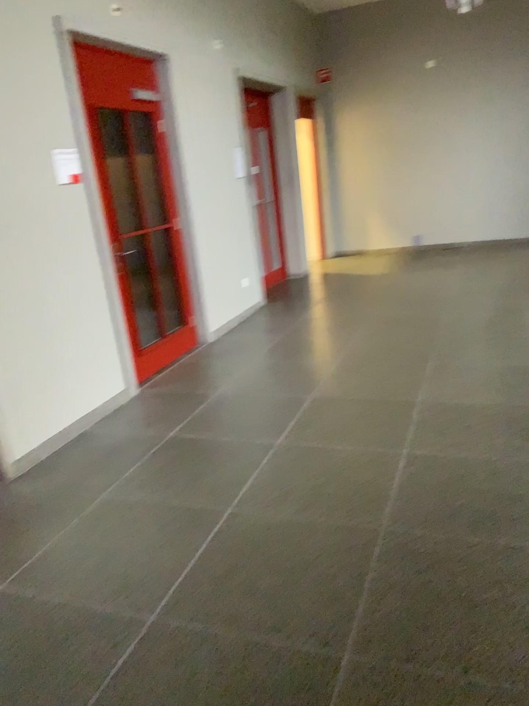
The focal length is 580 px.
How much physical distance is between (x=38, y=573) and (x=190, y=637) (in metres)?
0.78

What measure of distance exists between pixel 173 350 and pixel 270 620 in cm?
318

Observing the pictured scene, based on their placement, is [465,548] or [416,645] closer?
[416,645]

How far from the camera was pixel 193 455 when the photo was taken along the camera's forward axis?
3.24 metres

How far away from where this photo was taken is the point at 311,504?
2.63 m

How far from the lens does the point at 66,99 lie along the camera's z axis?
12.0 feet

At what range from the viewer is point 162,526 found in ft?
8.45

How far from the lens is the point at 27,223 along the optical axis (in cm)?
337

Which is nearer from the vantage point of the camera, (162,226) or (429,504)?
(429,504)

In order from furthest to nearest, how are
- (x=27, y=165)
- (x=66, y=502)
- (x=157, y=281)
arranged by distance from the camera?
1. (x=157, y=281)
2. (x=27, y=165)
3. (x=66, y=502)

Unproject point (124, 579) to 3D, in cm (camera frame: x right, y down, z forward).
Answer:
(-54, 90, 226)

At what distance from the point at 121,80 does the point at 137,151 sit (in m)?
0.52

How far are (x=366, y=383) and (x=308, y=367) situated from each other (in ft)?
1.95

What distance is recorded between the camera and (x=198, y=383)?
14.4 feet

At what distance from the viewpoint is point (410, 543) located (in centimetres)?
229

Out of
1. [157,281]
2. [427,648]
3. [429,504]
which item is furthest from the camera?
[157,281]

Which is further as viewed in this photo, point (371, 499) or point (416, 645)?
point (371, 499)

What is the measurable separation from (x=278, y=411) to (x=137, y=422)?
0.91m

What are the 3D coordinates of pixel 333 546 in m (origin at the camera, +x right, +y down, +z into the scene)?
(0.28, 0.80, 2.33)

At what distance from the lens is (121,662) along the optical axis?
6.12 feet

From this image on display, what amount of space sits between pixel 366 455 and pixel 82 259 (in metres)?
2.21

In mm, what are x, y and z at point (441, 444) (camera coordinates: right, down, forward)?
(927, 515, 3051)

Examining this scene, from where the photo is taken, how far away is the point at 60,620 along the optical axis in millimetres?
2074
